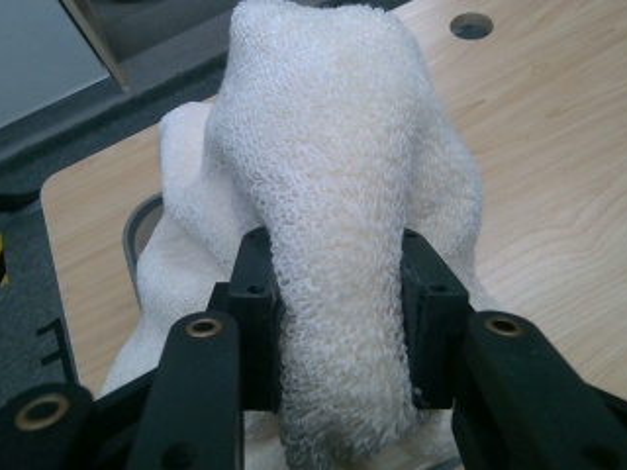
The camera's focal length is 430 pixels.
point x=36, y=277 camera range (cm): 111.6
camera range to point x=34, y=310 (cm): 107.4
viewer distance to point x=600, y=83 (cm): 45.6
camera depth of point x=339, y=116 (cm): 9.4
